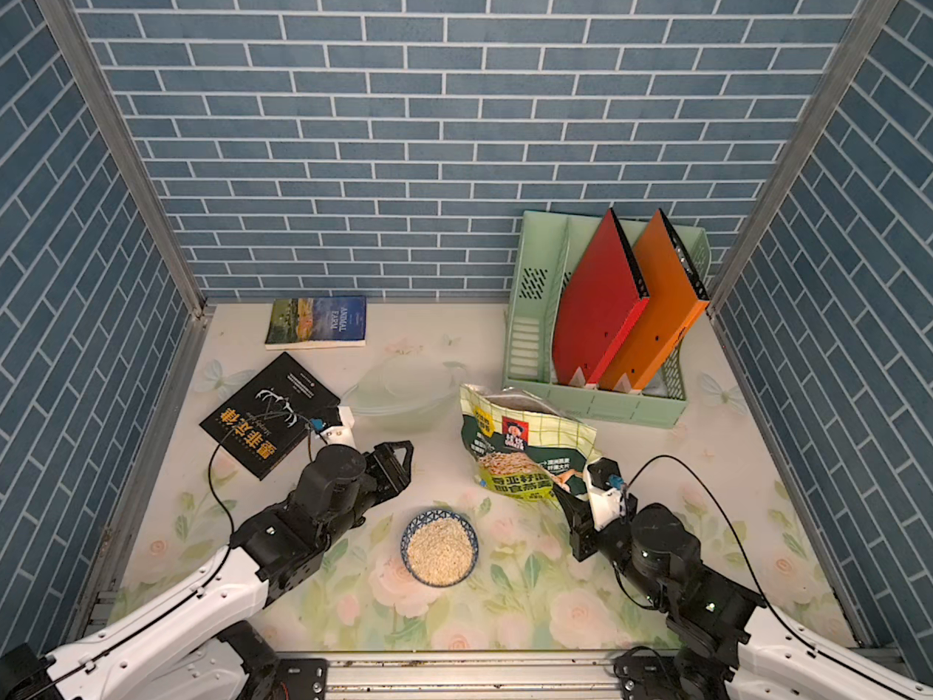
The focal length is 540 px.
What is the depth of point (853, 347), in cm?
86.1
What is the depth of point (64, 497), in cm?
83.0
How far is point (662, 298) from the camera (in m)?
0.895
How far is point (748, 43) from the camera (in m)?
0.851
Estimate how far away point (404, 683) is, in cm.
76.3
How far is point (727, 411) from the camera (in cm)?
106.2
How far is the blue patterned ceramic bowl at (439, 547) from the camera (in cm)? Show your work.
Physical span ≈ 11.7 cm
Edges: (401, 547), (477, 547)
Span in pixels = 477 − 401 = 76 px
Depth = focal length × physical span / span in pixels = 540 × 11.7 / 76 = 83.1 cm
